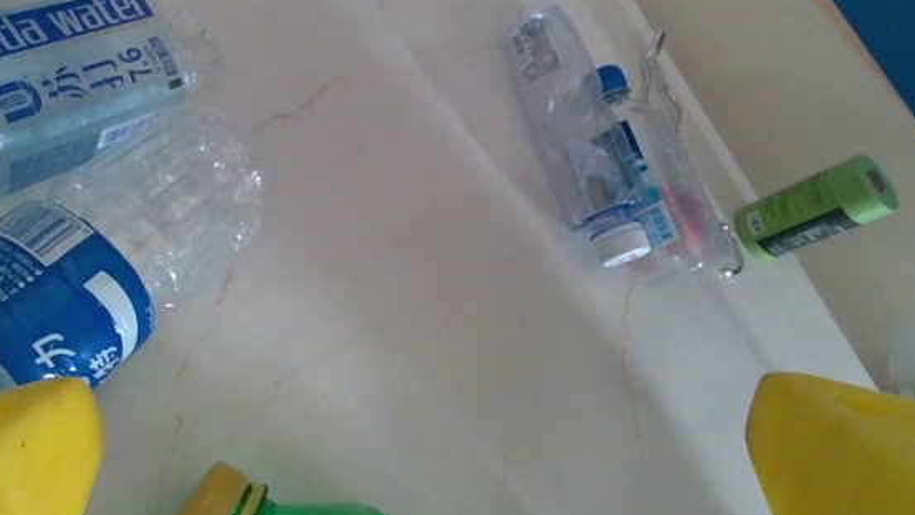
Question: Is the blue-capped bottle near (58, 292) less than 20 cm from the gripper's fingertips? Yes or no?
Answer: Yes

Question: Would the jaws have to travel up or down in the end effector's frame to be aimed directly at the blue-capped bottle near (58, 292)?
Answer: Down

